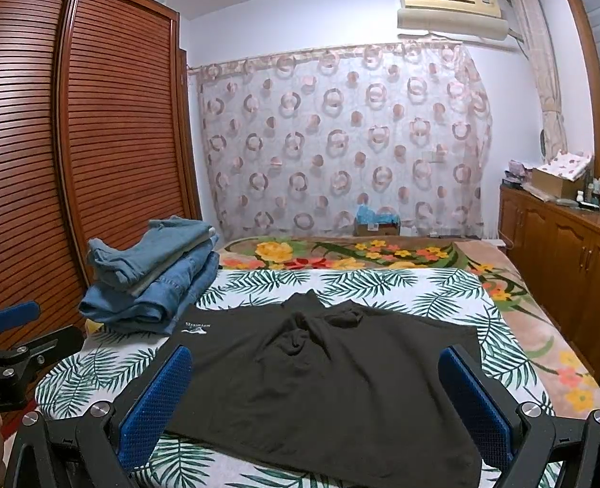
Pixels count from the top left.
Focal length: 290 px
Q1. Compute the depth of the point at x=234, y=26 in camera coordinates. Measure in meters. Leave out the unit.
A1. 1.981

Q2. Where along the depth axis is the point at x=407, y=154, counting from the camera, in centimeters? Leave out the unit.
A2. 197.8

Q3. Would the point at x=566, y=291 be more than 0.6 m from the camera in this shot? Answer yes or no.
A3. yes

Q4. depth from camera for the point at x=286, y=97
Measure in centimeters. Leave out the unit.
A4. 207.9

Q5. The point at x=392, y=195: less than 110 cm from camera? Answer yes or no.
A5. no

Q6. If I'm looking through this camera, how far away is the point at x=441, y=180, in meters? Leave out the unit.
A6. 1.940

